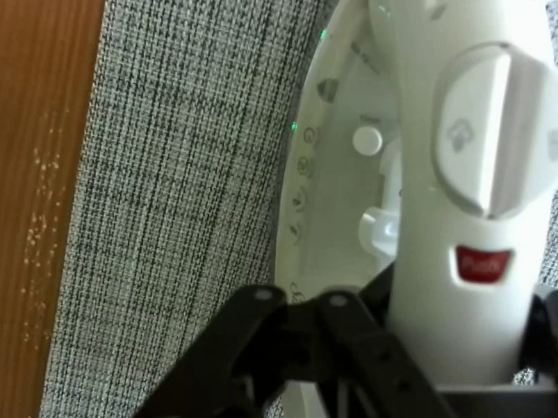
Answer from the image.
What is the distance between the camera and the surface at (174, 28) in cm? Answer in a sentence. Seen from the camera, the surface at (174, 28) lies at a depth of 22.3 centimeters.
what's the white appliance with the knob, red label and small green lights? a clothes iron
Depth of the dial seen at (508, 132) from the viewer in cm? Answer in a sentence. The dial seen at (508, 132) has a depth from the camera of 10.1 centimeters.
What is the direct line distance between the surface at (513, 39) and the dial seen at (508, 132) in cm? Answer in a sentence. Going straight from the surface at (513, 39) to the dial seen at (508, 132) covers 2.1 centimeters.
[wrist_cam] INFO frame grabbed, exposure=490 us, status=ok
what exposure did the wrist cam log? 490 us
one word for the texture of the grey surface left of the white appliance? woven
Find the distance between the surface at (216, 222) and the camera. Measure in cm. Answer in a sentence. In this image, the depth of the surface at (216, 222) is roughly 24.8 centimeters.
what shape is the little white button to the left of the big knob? It's round.
